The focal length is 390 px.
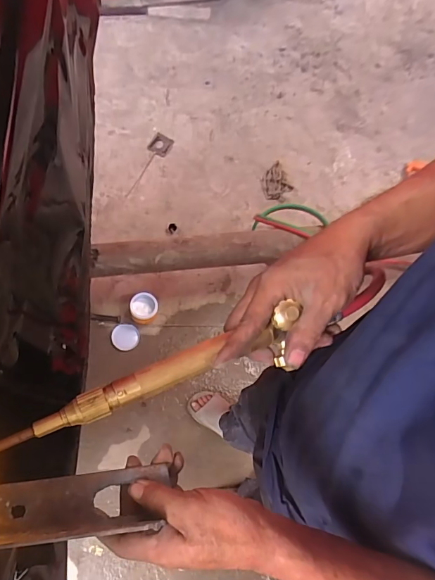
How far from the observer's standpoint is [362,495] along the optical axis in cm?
35.8

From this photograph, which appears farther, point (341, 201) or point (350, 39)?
point (350, 39)

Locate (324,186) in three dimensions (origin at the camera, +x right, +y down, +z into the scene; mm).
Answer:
(432, -402, 1911)

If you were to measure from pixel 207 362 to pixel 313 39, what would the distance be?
2.250 metres

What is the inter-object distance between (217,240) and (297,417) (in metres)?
1.058

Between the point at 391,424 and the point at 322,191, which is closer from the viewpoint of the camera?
the point at 391,424

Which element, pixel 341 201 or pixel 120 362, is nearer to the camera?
pixel 120 362

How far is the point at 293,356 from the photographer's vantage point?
335 mm

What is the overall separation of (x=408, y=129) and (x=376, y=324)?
1.977 meters

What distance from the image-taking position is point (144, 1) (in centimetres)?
216.3

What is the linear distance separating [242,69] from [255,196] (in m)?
0.647

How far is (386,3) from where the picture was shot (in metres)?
2.334

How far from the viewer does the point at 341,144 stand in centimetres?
201.7

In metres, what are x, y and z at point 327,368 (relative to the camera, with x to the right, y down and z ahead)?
(0.114, 0.088, 0.431)

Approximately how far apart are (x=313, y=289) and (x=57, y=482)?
274 millimetres

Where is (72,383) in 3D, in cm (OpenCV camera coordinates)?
(-19.8, 12.7, 49.8)

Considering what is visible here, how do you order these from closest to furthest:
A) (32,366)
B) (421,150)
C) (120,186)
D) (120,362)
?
(32,366), (120,362), (120,186), (421,150)

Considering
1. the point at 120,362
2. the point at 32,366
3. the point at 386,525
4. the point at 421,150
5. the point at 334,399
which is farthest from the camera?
the point at 421,150

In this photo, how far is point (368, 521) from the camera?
0.346 metres

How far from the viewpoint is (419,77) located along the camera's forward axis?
7.289 ft

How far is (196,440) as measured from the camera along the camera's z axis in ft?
4.382

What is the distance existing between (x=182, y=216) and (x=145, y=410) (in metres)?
0.838

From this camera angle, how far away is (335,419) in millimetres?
388
